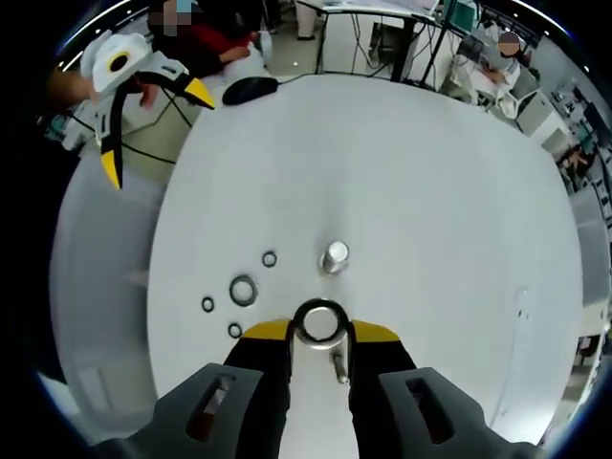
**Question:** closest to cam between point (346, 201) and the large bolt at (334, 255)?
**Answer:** The large bolt at (334, 255) is nearer.

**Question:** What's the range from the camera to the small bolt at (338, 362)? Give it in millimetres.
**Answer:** About 166 millimetres.

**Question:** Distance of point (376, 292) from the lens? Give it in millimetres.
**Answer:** Point (376, 292) sits about 210 millimetres away.

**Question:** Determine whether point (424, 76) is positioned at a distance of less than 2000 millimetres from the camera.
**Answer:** Yes

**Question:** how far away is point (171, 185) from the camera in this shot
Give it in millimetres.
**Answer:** Estimated at 259 millimetres.

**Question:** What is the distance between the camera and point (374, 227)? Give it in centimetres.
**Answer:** It's about 23.1 centimetres away.

